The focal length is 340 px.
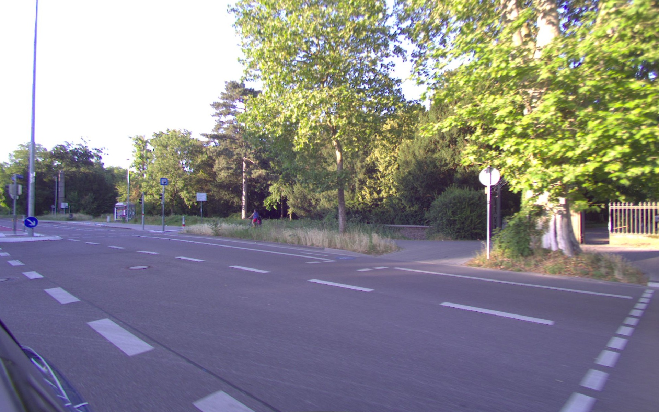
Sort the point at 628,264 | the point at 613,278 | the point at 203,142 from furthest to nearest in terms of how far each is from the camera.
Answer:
1. the point at 203,142
2. the point at 628,264
3. the point at 613,278

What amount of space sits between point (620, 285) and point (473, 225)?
13.9 meters

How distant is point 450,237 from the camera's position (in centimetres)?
2142

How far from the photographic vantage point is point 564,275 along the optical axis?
357 inches

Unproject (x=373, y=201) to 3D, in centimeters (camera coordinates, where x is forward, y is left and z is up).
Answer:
(3686, -527, 33)

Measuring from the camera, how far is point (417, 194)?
33.6 m

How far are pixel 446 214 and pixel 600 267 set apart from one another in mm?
12542

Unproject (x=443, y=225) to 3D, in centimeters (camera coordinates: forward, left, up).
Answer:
(2203, -769, -129)

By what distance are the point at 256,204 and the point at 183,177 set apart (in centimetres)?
1602

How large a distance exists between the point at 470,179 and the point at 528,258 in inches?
722

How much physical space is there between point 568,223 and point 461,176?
17827mm

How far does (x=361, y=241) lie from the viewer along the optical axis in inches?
600

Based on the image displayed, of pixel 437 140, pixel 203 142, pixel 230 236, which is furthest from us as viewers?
pixel 203 142

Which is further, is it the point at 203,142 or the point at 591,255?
the point at 203,142

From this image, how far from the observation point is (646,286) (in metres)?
7.88

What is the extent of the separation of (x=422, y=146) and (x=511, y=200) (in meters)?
10.0

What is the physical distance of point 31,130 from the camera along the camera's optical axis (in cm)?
1818

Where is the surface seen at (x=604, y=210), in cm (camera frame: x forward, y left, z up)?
(940, -769, -14)

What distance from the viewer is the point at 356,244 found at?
47.8 ft

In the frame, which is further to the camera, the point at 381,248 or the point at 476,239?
the point at 476,239

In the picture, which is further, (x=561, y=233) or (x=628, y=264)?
(x=561, y=233)

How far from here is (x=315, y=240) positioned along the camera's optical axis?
1544cm

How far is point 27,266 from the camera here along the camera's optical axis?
9.46 meters
